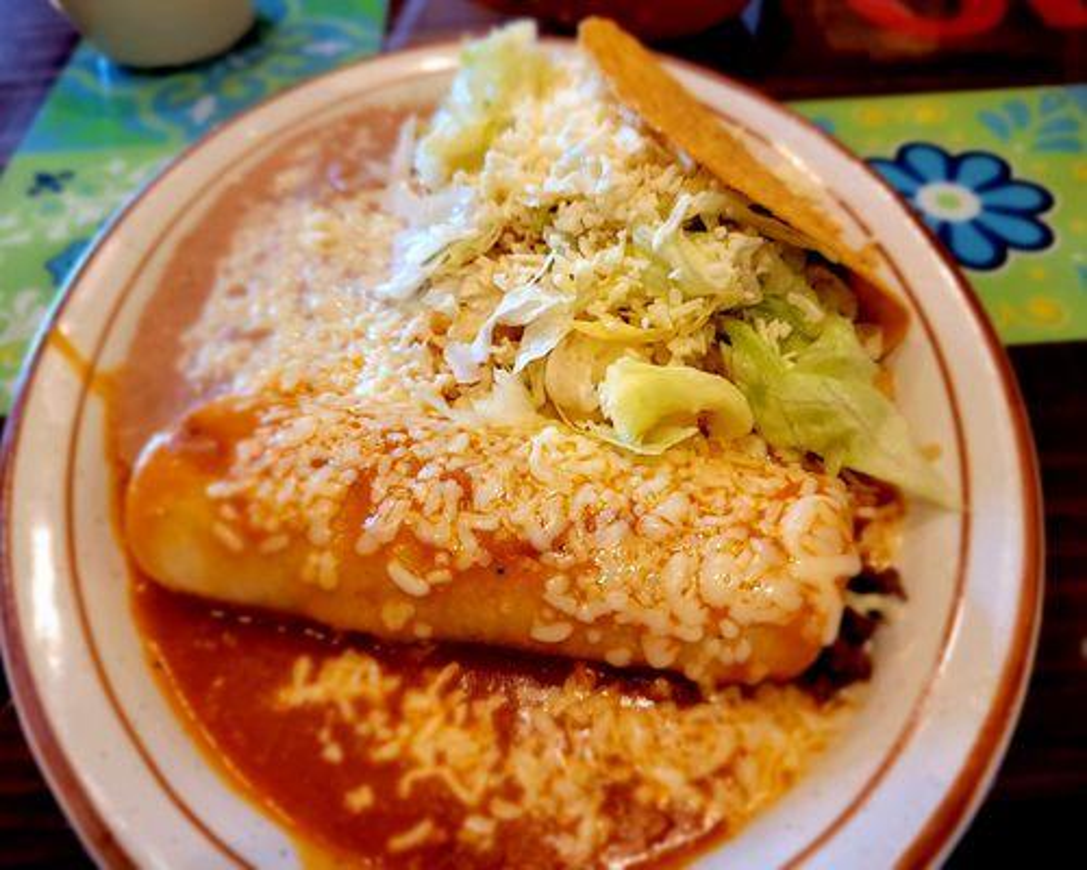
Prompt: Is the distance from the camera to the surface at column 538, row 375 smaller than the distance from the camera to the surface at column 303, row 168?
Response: Yep

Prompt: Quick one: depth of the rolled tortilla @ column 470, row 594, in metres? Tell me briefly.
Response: 0.301m.

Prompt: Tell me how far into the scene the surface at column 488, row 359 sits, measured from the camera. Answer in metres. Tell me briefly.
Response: Close to 0.338m.

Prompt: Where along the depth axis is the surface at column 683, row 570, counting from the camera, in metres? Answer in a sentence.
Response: Its depth is about 0.294m.

